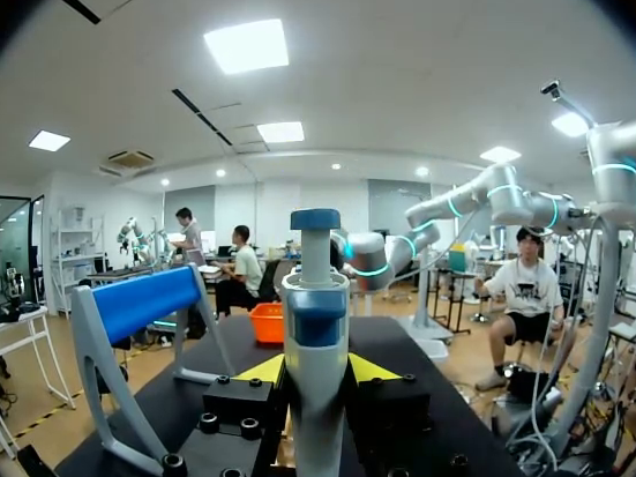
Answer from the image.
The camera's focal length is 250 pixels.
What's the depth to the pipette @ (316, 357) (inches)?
It's about 3.3 inches away.
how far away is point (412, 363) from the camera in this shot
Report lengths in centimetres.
I'd say 54.7 centimetres.
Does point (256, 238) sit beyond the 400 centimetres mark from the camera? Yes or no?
yes
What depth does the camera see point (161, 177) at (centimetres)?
Point (161, 177) sits about 425.1 centimetres away.
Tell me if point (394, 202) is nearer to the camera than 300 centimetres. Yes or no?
no
